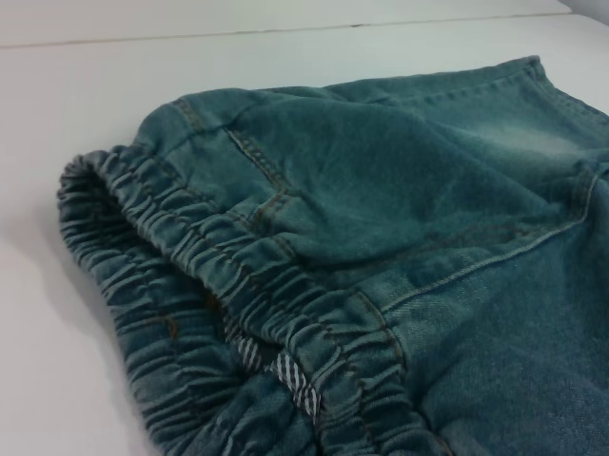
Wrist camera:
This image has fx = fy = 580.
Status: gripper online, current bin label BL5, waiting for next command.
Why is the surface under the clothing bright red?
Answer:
The surface under the clothing isn't red; it is white or very pale.
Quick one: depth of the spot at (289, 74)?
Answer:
Around 46.3 cm.
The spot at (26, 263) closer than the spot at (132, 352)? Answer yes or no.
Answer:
No.
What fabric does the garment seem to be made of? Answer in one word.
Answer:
Denim
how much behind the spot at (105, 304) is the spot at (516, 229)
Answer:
Around 6.0 cm.
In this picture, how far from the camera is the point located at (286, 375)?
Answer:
Around 20.9 cm.
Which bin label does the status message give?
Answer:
The status message gives the bin label as BL5.
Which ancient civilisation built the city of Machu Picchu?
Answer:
Machu Picchu was built by the Inca, in the fifteenth century.
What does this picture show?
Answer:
A blue-green denim garment with a gathered elastic waistband lies on a pale surface.
